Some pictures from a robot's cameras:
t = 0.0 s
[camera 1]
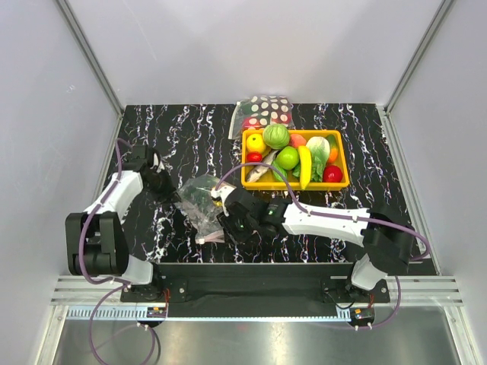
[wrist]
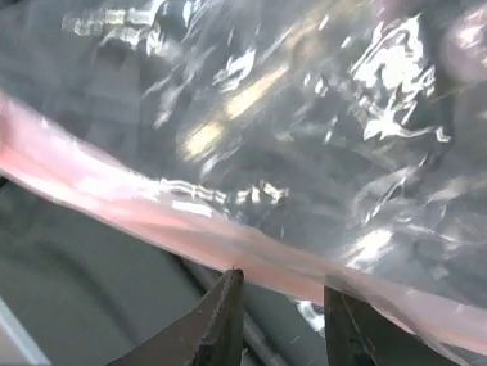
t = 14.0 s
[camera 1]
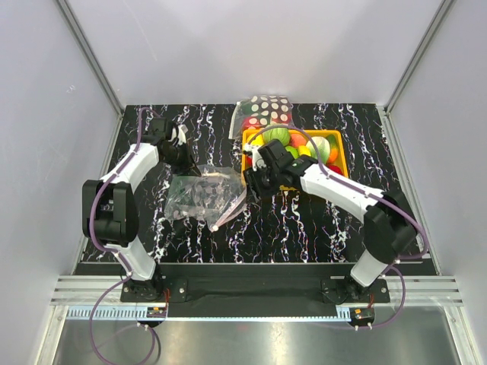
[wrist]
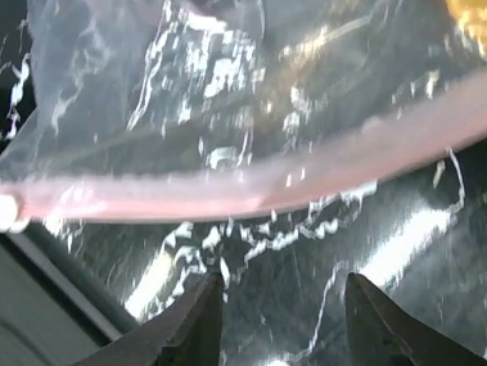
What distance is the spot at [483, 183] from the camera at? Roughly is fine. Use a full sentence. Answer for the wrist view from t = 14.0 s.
Along the camera's viewing axis, the spot at [483, 183] is 0.21 metres out.
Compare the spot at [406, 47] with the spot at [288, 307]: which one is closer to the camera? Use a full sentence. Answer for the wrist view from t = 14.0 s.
Of the spot at [406, 47] and the spot at [288, 307], the one in front from the camera's view is the spot at [406, 47].
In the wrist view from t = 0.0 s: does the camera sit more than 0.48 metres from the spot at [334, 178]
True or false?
false
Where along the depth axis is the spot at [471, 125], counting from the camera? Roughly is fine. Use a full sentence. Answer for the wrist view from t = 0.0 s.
The camera depth at the spot at [471, 125] is 0.19 metres.
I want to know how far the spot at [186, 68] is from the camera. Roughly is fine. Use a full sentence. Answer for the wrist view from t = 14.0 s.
In camera coordinates, the spot at [186, 68] has a depth of 0.27 metres.
